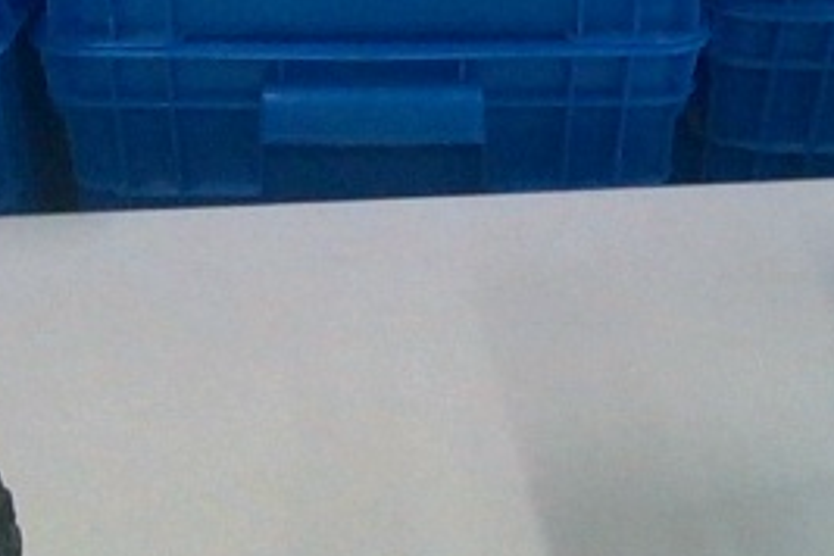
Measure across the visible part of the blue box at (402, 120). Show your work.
True size ≈ 28.7 cm
Edges: (71, 125), (677, 116)
Size in pixels = √((677 - 71)² + (125 - 116)²) = 606 px
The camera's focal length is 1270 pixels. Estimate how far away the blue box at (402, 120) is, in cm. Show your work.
Distance = focal length · true size / size in pixels = 1270 · 28.7 / 606 = 60.1 cm
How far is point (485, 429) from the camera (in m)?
0.430
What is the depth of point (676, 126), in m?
0.677
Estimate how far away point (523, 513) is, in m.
0.394
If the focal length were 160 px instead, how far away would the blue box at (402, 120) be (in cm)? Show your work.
Distance = focal length · true size / size in pixels = 160 · 28.7 / 606 = 7.6 cm
